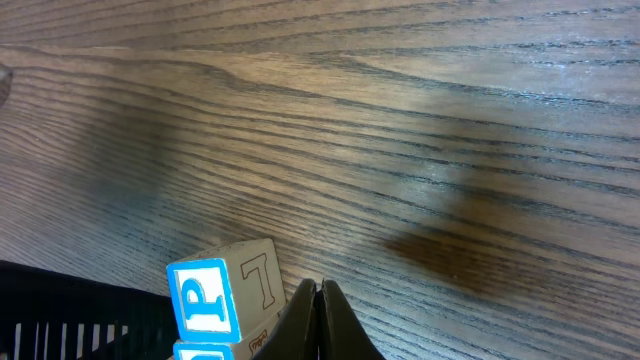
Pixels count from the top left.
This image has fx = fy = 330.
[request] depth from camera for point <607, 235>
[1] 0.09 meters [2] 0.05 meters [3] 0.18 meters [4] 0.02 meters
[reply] [1]
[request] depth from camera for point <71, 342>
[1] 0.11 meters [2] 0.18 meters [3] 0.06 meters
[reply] [1]
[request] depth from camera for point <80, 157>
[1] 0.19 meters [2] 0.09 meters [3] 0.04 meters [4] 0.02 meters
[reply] [1]
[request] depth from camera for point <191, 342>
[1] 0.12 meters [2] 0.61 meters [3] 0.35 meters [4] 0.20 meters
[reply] [1]
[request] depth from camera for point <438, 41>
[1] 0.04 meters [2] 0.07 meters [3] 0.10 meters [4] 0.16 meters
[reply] [3]
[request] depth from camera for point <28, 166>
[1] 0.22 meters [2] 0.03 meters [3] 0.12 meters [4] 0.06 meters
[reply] [1]
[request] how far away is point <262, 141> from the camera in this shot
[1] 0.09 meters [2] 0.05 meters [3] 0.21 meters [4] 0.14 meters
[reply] [4]
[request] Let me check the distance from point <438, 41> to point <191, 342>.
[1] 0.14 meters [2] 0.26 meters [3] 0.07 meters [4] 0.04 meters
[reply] [1]
